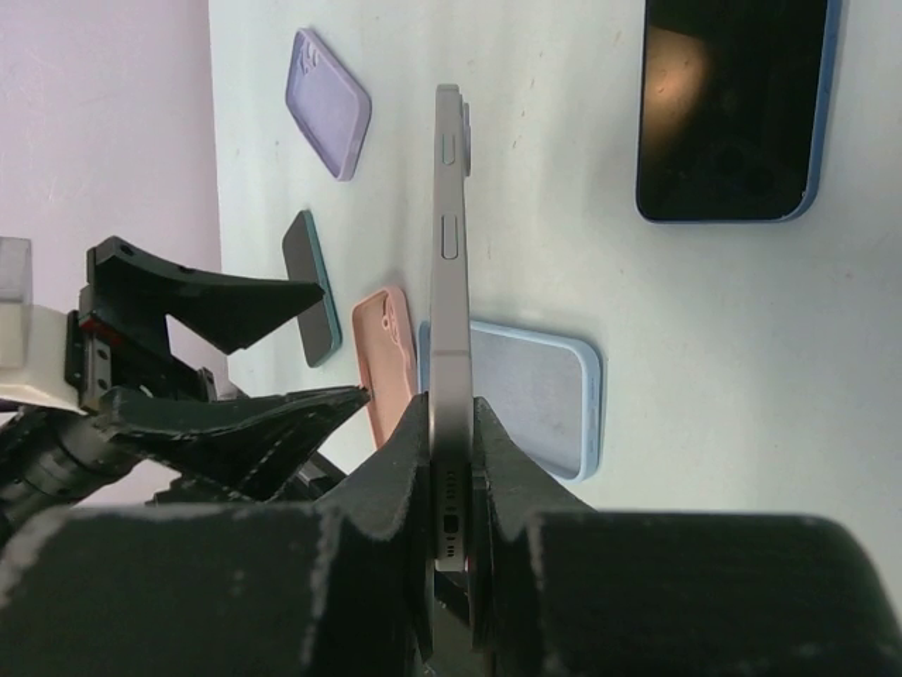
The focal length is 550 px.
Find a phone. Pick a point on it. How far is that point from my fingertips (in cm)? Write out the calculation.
Where the fingertips would meet: pixel (452, 404), depth ≈ 14.9 cm
Phone: pixel (737, 78), depth ≈ 20.1 cm
Ahead = object depth - fingertip depth = 20.1 - 14.9 = 5.2 cm
Right of the fingertips ≈ 10.5 cm
Down from the fingertips ≈ -11.4 cm
Distance = √(ahead² + right² + down²) = √(5.2² + 10.5² + (-11.4)²) = 16.3 cm
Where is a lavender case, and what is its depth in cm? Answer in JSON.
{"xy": [330, 106], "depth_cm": 47.2}
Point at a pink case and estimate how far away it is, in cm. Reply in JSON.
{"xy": [381, 320], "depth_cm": 44.0}
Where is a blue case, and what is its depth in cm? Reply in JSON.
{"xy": [568, 358], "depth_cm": 28.9}
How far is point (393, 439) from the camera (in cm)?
10.9
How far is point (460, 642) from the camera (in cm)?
39.0
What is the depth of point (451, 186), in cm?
14.5
